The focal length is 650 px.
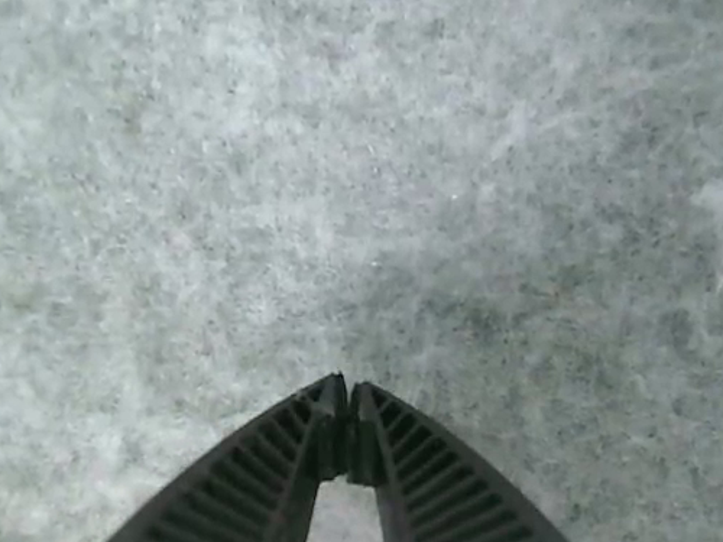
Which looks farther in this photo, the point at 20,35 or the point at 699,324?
the point at 20,35

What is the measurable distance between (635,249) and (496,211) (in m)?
0.03

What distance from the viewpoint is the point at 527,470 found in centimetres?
13.1

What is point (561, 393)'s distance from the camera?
0.13 metres

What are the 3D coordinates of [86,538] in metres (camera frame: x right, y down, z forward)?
(-0.059, 0.057, 0.141)

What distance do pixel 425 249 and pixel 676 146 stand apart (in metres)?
0.06

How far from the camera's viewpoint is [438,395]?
134 mm

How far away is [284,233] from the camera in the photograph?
14.2 cm

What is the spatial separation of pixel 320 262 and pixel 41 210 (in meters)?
0.06

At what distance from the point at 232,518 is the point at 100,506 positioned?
2.65 inches

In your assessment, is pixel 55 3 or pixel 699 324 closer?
pixel 699 324

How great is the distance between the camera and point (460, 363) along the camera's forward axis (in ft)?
0.44

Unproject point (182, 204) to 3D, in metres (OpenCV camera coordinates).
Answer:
(-0.039, -0.014, 0.146)

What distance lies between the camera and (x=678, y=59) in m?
0.13

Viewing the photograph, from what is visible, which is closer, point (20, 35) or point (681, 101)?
point (681, 101)

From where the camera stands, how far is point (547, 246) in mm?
134

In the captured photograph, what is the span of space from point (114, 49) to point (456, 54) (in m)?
0.08

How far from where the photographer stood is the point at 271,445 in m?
0.10

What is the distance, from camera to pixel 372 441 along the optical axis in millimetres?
110

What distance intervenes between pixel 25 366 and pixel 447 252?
0.312 feet

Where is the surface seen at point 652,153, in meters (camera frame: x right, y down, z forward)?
(0.060, -0.024, 0.133)
